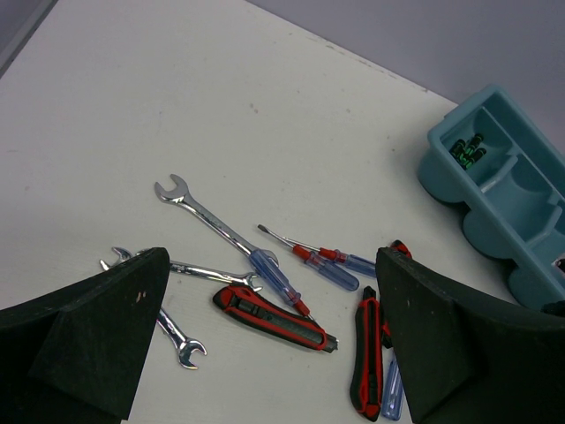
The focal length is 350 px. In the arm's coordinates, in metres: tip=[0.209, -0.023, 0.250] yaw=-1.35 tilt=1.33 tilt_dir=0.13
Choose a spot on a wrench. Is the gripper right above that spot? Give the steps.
Wrench: pixel (185, 344)
Spot straight below the gripper: (191, 325)
Error right in the image ≈ -0.004 m
Error up in the image ≈ -0.020 m
Image right, in the arm's axes = (cos(yaw), sin(yaw)) = (cos(-1.35), sin(-1.35)) = (0.219, -0.976)
Image up, in the arm's axes = (-sin(yaw), cos(yaw)) = (0.976, 0.219)
Move = error right · image right + error up · image up = -0.004 · (0.219, -0.976) + (-0.020) · (0.976, 0.219) = (-0.020, 0.000) m
Goal = tip + move = (0.209, -0.023) + (-0.020, 0.000) = (0.189, -0.023) m
Length of the move = √((-0.020)² + 0.000²) = 0.02000 m
Lined up (within 0.02 m)? 0.02000 ≥ 0.02, so no
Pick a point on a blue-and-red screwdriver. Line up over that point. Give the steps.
Blue-and-red screwdriver: pixel (327, 268)
Spot straight below the gripper: (191, 325)
Error right in the image ≈ 0.167 m
Error up in the image ≈ 0.079 m
Image right, in the arm's axes = (cos(yaw), sin(yaw)) = (cos(-1.35), sin(-1.35)) = (0.219, -0.976)
Image up, in the arm's axes = (-sin(yaw), cos(yaw)) = (0.976, 0.219)
Move = error right · image right + error up · image up = 0.167 · (0.219, -0.976) + 0.079 · (0.976, 0.219) = (0.114, -0.146) m
Goal = tip + move = (0.209, -0.023) + (0.114, -0.146) = (0.323, -0.169) m
Length of the move = √(0.114² + (-0.146)²) = 0.185 m
Lined up before the move (within 0.02 m)? 0.185 ≥ 0.02, so no
